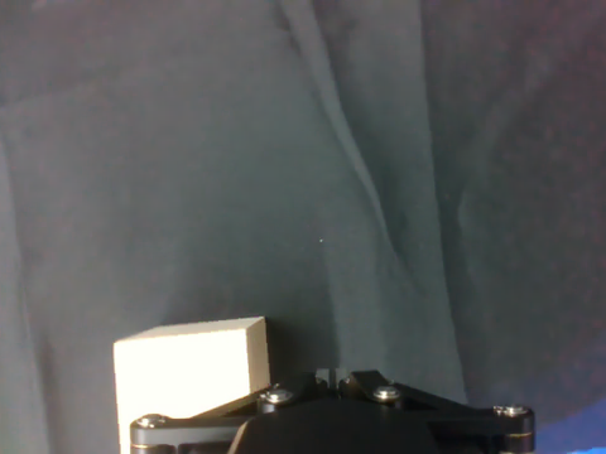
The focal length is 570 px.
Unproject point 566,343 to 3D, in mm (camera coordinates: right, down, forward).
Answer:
(142, 63, 301)

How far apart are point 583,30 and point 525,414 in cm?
26.8

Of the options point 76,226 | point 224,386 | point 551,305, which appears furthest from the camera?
point 76,226

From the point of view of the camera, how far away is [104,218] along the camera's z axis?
327mm

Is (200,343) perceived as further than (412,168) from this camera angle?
No

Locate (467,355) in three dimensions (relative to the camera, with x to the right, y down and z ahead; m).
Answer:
(0.089, 0.070, 0.305)

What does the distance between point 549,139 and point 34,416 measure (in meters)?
0.320

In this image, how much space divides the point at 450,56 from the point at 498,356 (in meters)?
0.169

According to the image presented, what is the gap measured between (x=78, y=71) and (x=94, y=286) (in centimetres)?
12.2

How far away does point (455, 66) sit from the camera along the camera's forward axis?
0.317 meters

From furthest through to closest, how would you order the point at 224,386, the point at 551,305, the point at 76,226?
the point at 76,226 → the point at 551,305 → the point at 224,386

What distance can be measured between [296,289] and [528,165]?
146mm

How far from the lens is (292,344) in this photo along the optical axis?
1.029ft

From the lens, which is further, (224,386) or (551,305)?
(551,305)

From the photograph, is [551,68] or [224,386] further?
[551,68]

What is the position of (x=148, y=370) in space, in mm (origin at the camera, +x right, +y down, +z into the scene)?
(-68, 64, 261)

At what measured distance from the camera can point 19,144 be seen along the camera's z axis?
33.3 centimetres

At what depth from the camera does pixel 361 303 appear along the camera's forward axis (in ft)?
1.024

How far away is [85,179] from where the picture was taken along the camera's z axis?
329 millimetres

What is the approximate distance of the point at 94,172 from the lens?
329mm

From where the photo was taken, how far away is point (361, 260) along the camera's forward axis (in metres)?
0.314

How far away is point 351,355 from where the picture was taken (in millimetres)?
311

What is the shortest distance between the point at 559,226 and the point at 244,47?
20.3cm
